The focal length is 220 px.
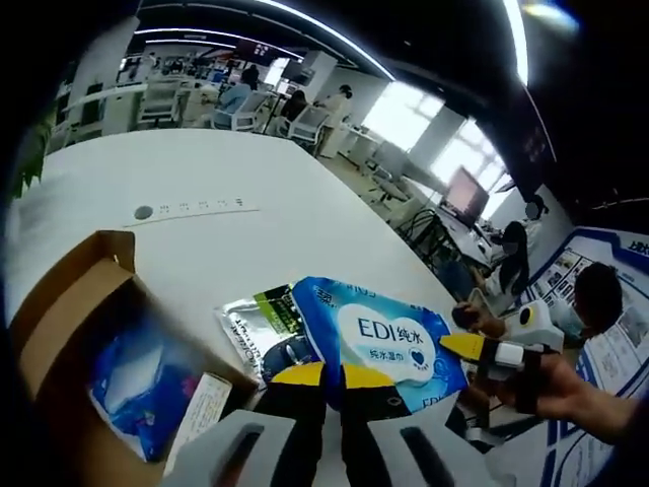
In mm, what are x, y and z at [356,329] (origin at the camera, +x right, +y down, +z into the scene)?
(15, 44, 139)

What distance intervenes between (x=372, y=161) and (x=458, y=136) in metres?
1.939

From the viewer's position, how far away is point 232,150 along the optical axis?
57.8 centimetres

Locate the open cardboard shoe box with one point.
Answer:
(71,304)

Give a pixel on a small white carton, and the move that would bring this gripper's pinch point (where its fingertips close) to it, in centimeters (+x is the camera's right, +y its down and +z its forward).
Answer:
[197, 411], offset (-10.5, 6.4, -1.3)

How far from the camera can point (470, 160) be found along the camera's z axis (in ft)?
10.683

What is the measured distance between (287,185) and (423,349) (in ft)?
1.794

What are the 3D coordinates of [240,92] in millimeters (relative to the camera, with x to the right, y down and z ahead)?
(-968, -1771, 1515)

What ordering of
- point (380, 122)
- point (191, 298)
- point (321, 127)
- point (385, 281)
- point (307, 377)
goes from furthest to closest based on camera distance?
point (380, 122), point (321, 127), point (385, 281), point (191, 298), point (307, 377)

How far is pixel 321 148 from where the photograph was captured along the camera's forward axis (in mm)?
3194

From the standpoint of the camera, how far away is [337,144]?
3.383 m

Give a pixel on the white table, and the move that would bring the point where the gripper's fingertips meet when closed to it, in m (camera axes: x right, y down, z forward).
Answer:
(203, 172), offset (-0.325, -0.278, 0.301)

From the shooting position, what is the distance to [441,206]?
793 millimetres

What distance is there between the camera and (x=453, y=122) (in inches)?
123.02

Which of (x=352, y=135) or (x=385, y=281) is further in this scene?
(x=352, y=135)

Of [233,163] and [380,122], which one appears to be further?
[380,122]

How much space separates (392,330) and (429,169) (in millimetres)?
4571

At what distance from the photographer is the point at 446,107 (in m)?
3.057

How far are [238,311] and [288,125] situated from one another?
2.770 m

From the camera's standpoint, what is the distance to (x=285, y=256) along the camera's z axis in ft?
1.233
